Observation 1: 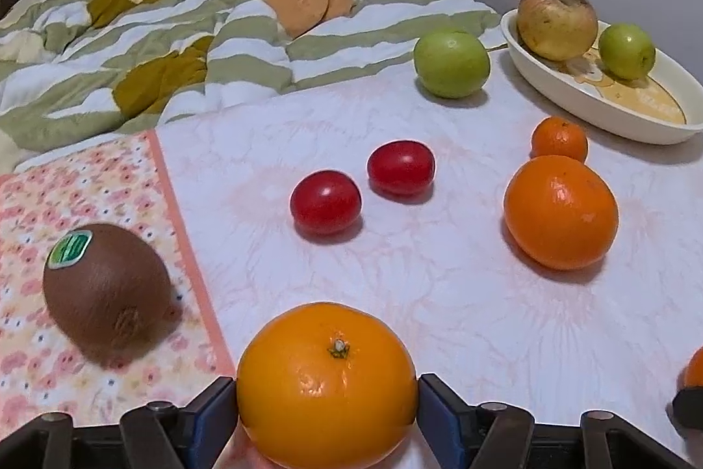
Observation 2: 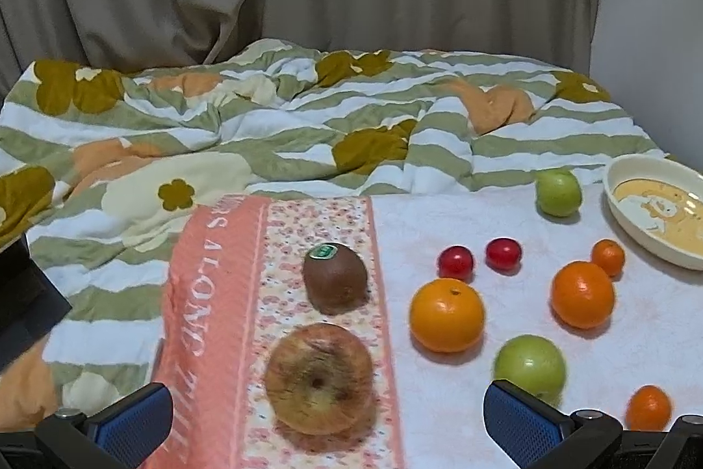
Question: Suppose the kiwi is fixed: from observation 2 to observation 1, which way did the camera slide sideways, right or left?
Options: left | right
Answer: right

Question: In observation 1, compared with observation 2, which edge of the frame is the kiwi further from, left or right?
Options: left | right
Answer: right

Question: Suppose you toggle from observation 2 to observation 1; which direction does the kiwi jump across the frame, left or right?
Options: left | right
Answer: left

